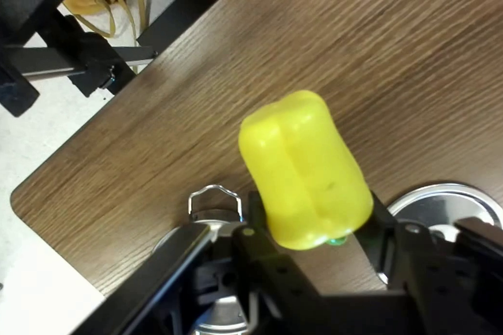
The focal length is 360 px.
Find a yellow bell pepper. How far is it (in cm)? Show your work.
Pixel: (304, 169)
Edge pixels: (272, 103), (333, 240)
Size in the image = √((333 − 272)² + (240 − 103)²) = 150 px
Actual size ≈ 6.5 cm
Distance = focal length × actual size / size in the image = 360 × 6.5 / 150 = 15.6 cm
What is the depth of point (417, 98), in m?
0.234
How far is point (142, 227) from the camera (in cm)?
29.0
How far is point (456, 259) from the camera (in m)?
0.116
